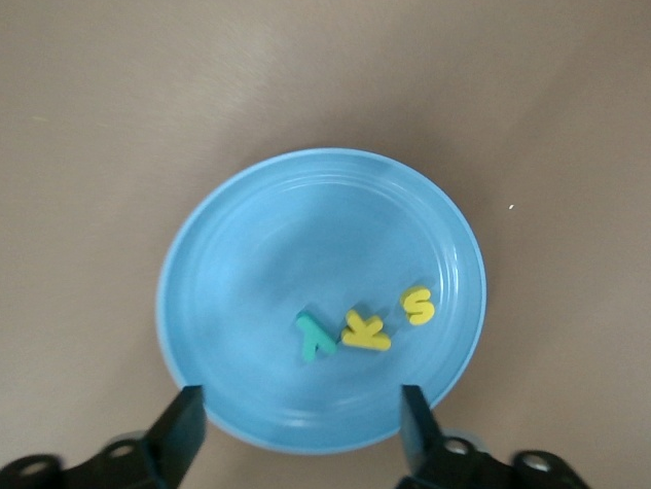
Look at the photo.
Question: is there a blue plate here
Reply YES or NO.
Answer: YES

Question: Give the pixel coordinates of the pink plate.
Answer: I don't see the pink plate anywhere in the frame.

